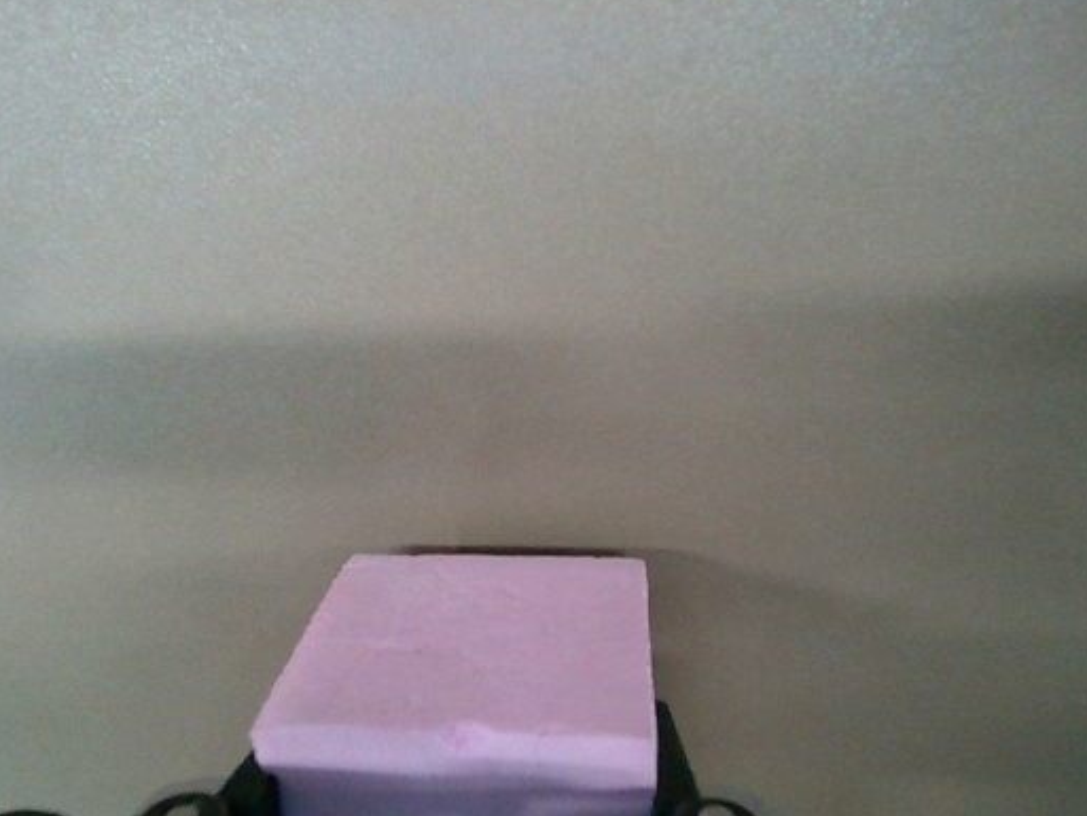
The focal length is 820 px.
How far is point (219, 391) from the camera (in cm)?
17.7
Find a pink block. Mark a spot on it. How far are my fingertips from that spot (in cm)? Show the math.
Where the fingertips would meet: pixel (478, 764), depth ≈ 16.4 cm
Pink block: pixel (454, 730), depth ≈ 11.8 cm
Ahead = object depth − fingertip depth = 11.8 − 16.4 = -4.6 cm
Right of the fingertips ≈ -0.1 cm
Down from the fingertips ≈ -2.2 cm
Total distance = √(ahead² + right² + down²) = √((-4.6)² + (-0.1)² + (-2.2)²) = 5.1 cm
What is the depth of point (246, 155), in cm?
16.1
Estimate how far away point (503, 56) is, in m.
0.151
